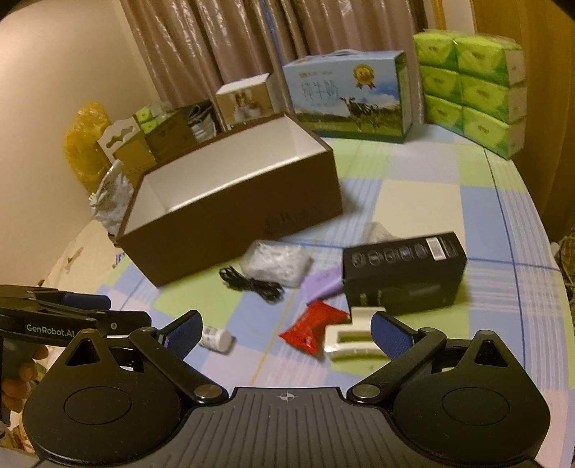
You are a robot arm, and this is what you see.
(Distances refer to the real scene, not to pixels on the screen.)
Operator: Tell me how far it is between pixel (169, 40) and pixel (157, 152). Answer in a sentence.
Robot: From pixel (169, 40) to pixel (157, 152) it is 0.962 m.
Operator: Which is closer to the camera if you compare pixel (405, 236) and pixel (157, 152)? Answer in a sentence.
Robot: Between pixel (405, 236) and pixel (157, 152), the one that comes first in depth is pixel (405, 236).
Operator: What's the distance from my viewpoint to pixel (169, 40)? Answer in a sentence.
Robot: Pixel (169, 40) lies at roughly 1.267 m from the camera.
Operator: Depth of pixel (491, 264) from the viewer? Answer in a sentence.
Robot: Relative to the camera, pixel (491, 264) sits at a depth of 0.275 m.
